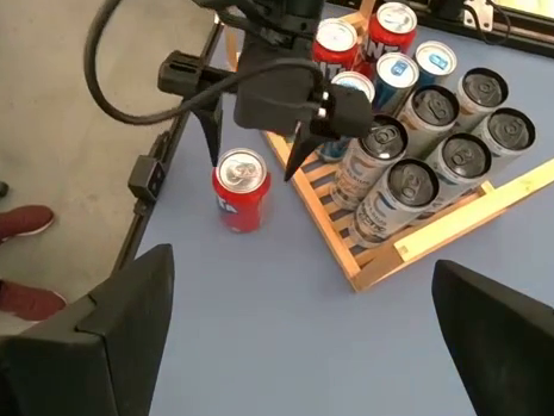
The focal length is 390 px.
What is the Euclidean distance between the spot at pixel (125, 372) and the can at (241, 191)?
339 mm
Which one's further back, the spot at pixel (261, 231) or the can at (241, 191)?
the spot at pixel (261, 231)
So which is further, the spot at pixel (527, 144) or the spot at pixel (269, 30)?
the spot at pixel (527, 144)
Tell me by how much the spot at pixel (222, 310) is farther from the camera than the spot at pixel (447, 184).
63 mm
